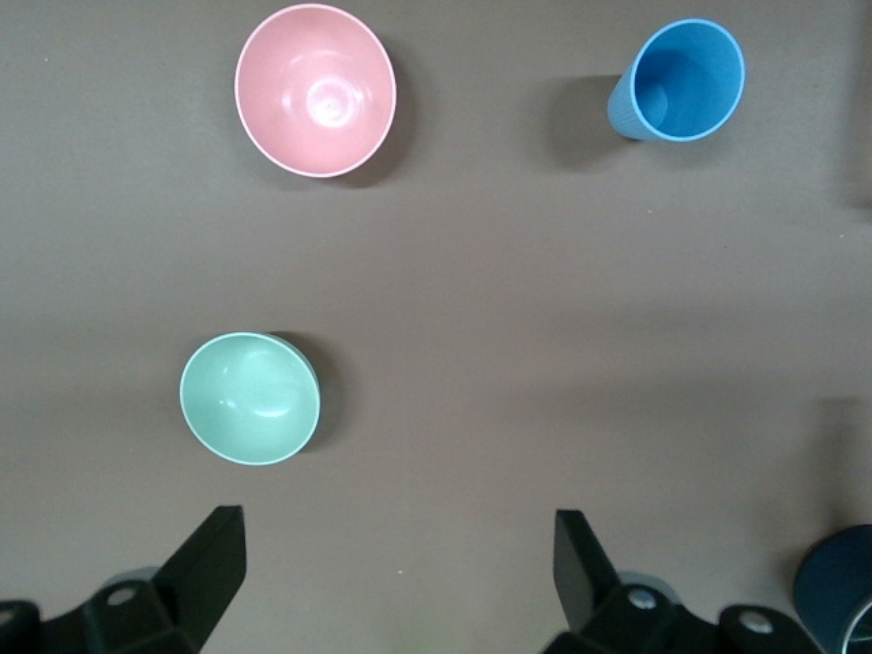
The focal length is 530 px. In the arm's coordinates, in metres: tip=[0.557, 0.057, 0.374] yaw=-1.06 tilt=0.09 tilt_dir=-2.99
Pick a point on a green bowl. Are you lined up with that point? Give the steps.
Green bowl: pixel (250, 395)
Where the gripper would land: (437, 312)
Error right in the picture: about -0.198 m
Error up in the picture: about -0.086 m
Picture right, in the arm's axes = (cos(yaw), sin(yaw)) = (cos(-1.06), sin(-1.06)) = (0.489, -0.872)
Picture up, in the arm's axes = (-sin(yaw), cos(yaw)) = (0.872, 0.489)
Move = error right * picture right + error up * picture up = -0.198 * (0.489, -0.872) + (-0.086) * (0.872, 0.489) = (-0.172, 0.131) m
Target = tip + move = (0.557, 0.057) + (-0.172, 0.131) = (0.385, 0.188) m
Length of the move = sqrt((-0.172)^2 + 0.131^2) = 0.216 m
Lined up (within 0.02 m)? 0.216 >= 0.02, so no
